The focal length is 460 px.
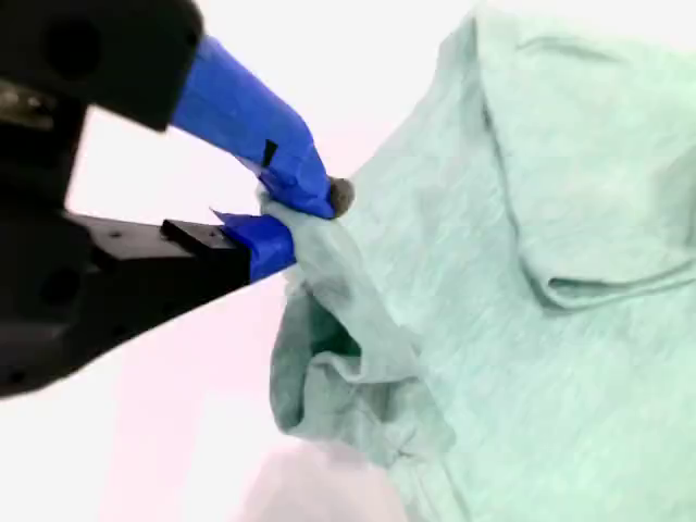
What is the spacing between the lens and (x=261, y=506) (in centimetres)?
17.8

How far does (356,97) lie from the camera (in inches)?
8.17

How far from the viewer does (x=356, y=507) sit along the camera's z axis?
0.153m

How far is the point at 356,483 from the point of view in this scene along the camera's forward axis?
0.512 feet

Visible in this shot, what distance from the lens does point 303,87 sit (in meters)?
0.232

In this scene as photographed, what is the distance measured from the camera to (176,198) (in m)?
0.282

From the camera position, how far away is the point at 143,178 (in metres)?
0.314

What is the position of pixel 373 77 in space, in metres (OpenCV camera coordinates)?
(0.001, -0.083, 0.204)

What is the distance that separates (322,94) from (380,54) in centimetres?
3.4

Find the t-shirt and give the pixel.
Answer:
(522, 326)

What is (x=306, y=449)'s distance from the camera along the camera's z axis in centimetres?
17.2

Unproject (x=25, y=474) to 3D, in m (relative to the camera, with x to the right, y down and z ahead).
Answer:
(-0.219, 0.156, 0.305)
